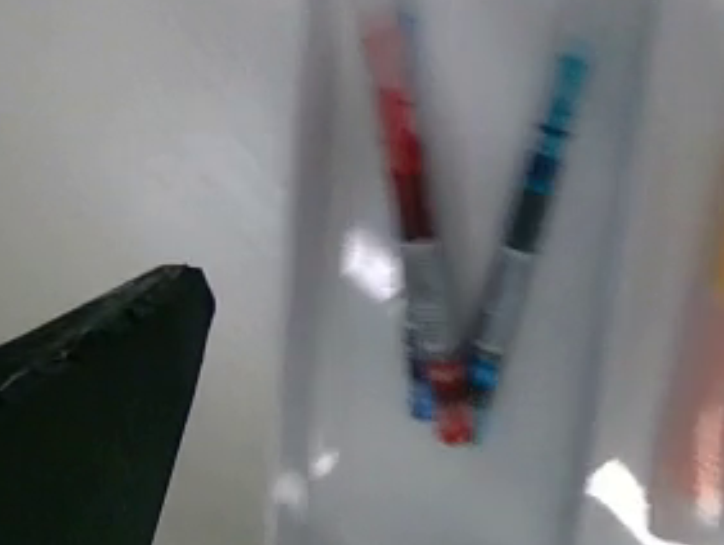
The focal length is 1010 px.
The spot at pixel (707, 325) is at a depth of 0.253 meters.
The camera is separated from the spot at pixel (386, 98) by 0.257 meters.
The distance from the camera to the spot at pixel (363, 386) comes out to 0.290 meters.
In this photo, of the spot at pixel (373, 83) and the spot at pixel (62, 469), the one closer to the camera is the spot at pixel (62, 469).
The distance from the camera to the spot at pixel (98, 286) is 0.298 meters.
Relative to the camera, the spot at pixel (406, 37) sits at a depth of 0.252 meters.
